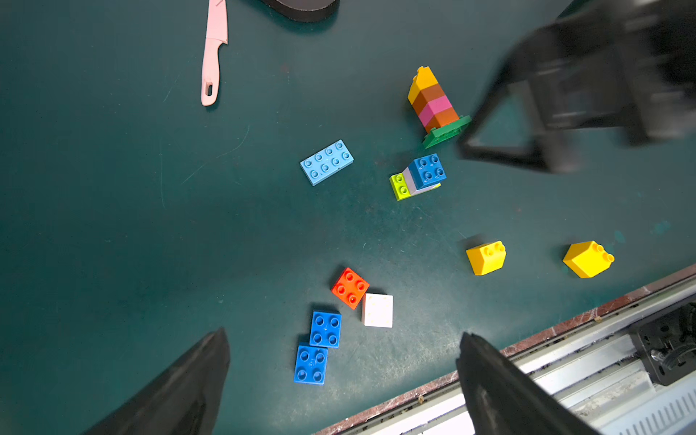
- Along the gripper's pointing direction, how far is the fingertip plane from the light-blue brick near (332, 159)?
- approximately 24.5 cm
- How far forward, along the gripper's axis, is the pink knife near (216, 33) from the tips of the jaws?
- approximately 34.5 cm
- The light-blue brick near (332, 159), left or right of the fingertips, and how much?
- left by 1.5 cm
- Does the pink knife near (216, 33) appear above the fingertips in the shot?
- yes
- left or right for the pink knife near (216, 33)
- left
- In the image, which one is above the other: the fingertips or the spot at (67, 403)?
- the fingertips
